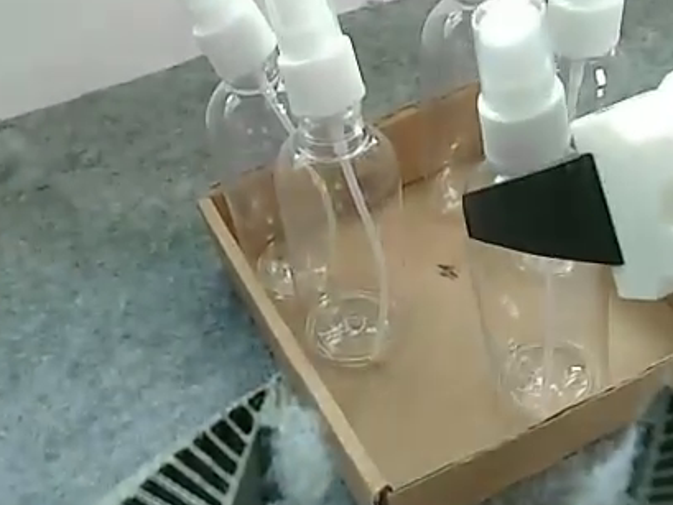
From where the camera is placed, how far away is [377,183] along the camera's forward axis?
242 mm

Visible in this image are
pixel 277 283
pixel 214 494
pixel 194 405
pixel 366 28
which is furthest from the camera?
pixel 366 28

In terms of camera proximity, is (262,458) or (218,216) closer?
(262,458)

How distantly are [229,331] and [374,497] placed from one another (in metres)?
0.118

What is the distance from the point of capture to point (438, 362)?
0.283m

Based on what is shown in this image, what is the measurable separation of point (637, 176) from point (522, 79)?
0.050m

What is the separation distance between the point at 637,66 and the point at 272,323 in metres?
0.265

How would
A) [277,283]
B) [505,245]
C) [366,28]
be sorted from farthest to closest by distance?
[366,28] → [277,283] → [505,245]

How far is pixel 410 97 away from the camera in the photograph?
405mm

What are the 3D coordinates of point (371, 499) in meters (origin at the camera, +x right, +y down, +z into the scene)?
(0.010, 0.071, 0.211)

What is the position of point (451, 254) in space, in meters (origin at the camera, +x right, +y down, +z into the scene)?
(0.050, 0.001, 0.322)

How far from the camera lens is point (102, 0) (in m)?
0.414

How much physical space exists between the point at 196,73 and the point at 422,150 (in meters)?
0.172

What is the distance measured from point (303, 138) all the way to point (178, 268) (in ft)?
0.422

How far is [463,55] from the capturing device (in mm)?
283

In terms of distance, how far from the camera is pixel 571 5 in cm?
23.0

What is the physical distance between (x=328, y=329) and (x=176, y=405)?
66mm

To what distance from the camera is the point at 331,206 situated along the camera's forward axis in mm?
234

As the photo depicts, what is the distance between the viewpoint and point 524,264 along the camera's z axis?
217 mm

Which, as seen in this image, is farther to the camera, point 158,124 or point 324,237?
point 158,124

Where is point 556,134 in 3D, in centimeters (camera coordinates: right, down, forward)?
(5.6, -3.0, 19.4)

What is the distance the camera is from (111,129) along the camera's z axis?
1.363 ft

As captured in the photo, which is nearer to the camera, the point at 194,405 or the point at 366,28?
the point at 194,405
